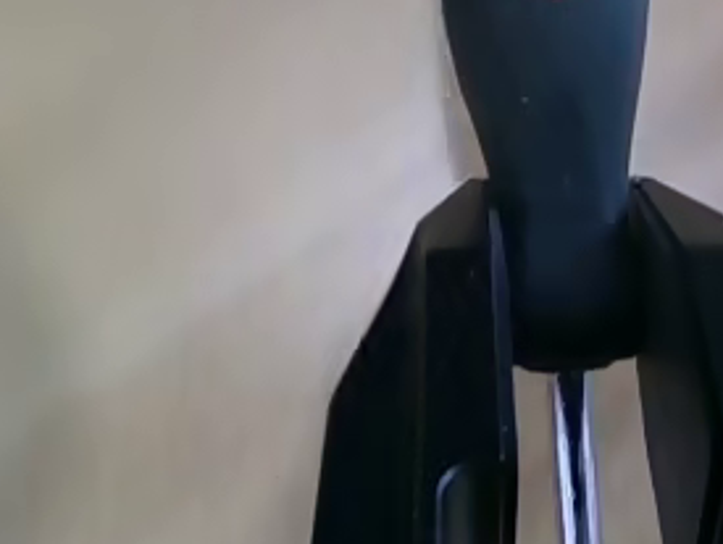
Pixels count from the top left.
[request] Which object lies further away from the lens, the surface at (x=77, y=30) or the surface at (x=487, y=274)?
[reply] surface at (x=77, y=30)
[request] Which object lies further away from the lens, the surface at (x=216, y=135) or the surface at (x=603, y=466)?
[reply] surface at (x=216, y=135)
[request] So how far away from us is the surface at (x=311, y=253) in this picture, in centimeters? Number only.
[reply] 15.9
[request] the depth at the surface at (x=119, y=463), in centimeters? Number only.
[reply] 16.3
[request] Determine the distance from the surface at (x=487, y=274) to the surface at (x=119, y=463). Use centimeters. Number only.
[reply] 8.2
